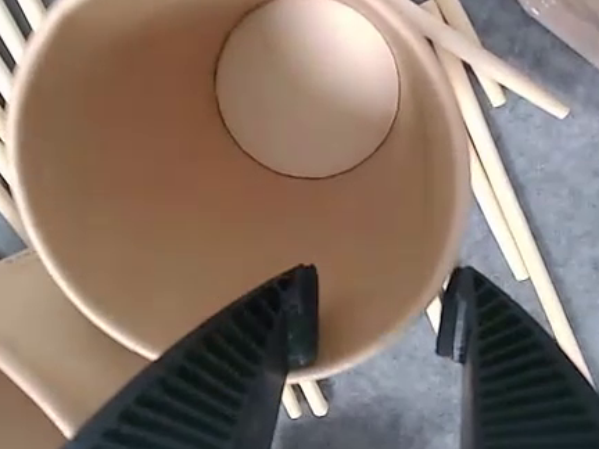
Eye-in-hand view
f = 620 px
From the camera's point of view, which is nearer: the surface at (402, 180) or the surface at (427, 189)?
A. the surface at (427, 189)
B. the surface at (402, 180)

A. the surface at (427, 189)

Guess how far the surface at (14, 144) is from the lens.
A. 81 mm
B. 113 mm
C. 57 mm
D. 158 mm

B. 113 mm

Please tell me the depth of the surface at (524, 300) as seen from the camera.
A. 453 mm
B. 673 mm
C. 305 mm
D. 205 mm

D. 205 mm

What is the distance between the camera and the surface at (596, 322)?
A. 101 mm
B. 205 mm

B. 205 mm

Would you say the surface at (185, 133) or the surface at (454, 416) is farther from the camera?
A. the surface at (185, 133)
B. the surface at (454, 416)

B. the surface at (454, 416)

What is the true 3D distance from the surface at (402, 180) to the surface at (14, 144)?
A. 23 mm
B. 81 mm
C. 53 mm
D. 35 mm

B. 81 mm

